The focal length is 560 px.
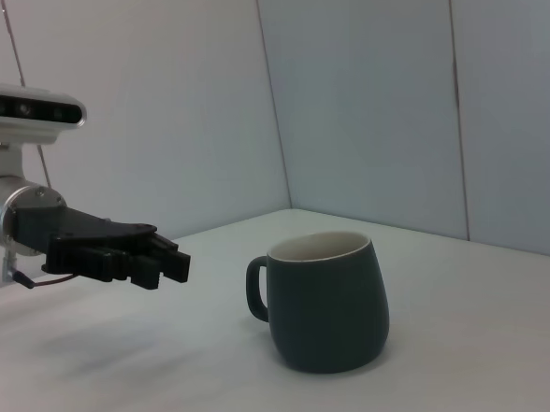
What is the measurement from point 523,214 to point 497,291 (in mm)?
116

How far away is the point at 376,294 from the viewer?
43.7 cm

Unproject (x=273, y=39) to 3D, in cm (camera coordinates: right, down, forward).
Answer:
(-0.2, -26.8, 91.7)

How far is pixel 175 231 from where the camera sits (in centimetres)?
91.7

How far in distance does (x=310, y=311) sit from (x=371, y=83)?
1.356ft

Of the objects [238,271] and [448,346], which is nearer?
[448,346]

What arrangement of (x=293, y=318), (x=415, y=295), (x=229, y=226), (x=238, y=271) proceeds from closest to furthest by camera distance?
(x=293, y=318) < (x=415, y=295) < (x=238, y=271) < (x=229, y=226)

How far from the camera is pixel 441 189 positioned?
689 millimetres

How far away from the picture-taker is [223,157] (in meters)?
0.943

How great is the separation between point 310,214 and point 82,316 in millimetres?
426

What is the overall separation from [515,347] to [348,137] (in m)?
0.447

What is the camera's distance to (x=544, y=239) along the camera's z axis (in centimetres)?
58.6

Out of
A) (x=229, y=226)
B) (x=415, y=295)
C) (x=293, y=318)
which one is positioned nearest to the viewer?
(x=293, y=318)

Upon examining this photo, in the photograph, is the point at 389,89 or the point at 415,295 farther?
the point at 389,89

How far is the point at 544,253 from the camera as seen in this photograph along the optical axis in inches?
23.23

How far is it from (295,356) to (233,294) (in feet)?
0.650

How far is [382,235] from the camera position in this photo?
75.7 cm

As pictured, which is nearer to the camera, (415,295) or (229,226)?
(415,295)

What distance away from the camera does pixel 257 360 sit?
1.524 ft

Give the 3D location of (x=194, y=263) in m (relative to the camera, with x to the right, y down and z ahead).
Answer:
(-0.110, 0.079, 0.767)

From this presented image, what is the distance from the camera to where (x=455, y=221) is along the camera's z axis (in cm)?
68.5

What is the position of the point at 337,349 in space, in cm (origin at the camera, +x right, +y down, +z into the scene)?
(4.7, 10.8, 42.4)

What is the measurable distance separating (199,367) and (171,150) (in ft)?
1.625
